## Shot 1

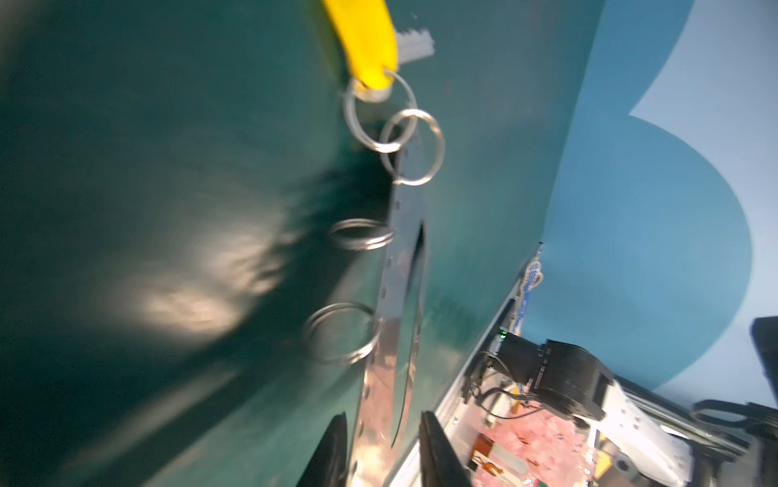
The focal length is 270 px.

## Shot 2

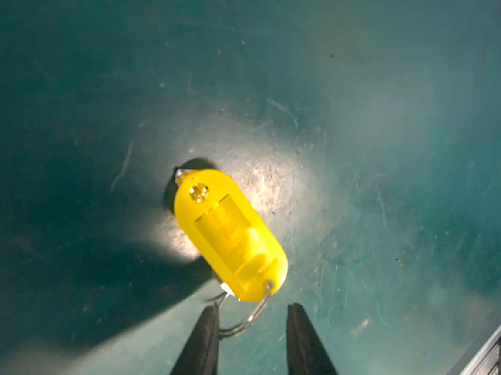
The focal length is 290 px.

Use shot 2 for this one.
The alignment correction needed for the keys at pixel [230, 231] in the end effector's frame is 0.2 inches to the left and 1.0 inches up.
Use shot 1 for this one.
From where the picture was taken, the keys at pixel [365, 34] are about 3.1 inches away.
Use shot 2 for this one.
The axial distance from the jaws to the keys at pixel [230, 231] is 0.4 inches.
